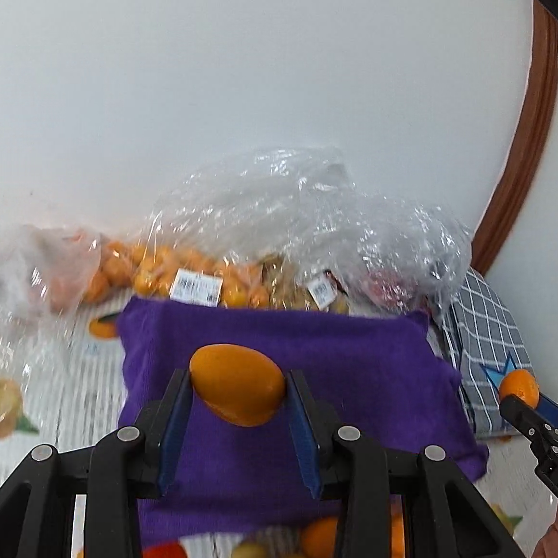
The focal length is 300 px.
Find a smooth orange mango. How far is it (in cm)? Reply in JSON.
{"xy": [237, 384], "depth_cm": 10.8}
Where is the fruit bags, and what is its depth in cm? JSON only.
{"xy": [290, 237], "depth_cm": 38.5}
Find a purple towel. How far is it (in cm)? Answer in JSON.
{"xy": [338, 353], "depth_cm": 32.9}
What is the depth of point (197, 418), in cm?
24.2
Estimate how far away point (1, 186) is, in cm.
29.4
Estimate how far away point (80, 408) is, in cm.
22.6
